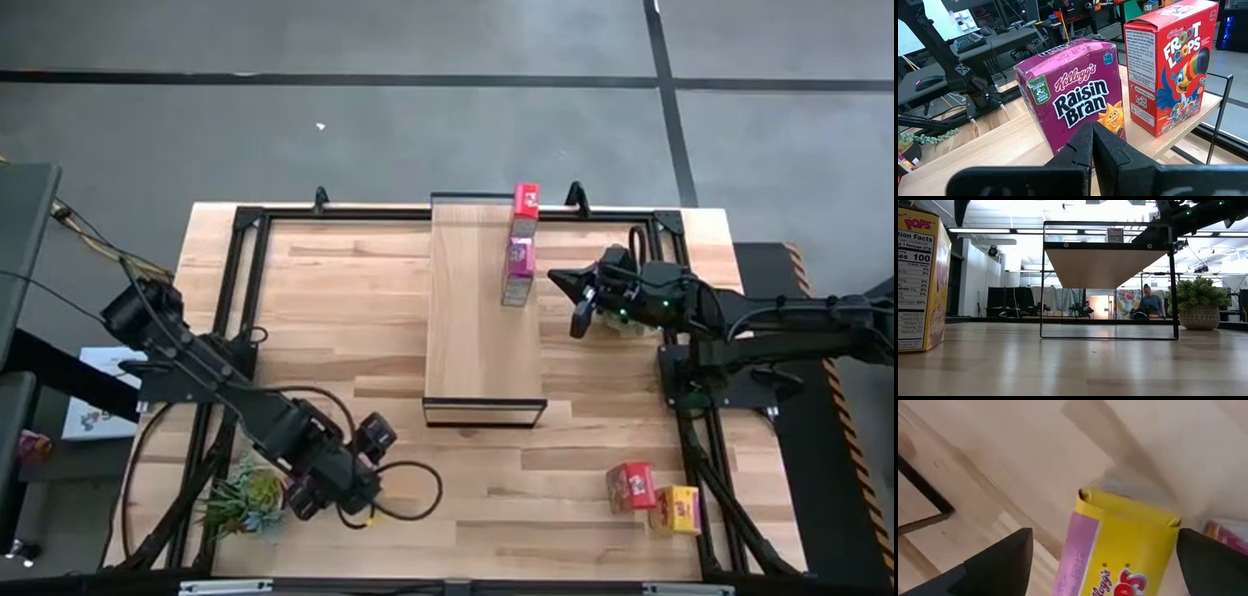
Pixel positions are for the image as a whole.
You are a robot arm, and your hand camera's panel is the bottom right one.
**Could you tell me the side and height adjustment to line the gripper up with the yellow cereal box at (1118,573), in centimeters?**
0.4 centimetres right, 1.2 centimetres down

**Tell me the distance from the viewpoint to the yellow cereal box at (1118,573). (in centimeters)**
About 11.1 centimetres

